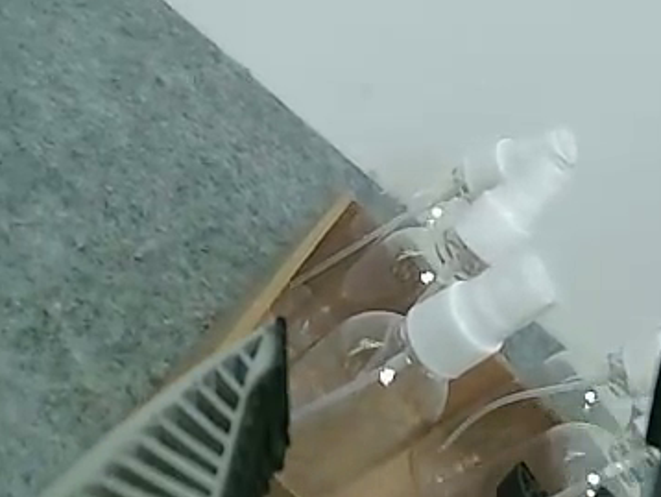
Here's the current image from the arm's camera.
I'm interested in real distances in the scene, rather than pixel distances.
The estimated distance from point (80, 326) to point (477, 17) is 32.3 cm.
The distance from the camera to point (477, 17) is 53.0 cm.
The vector from point (316, 189) to point (390, 100) has a length of 9.4 cm.
The distance from the camera to point (239, 43) exceeds that to point (80, 326) by 21.5 cm.
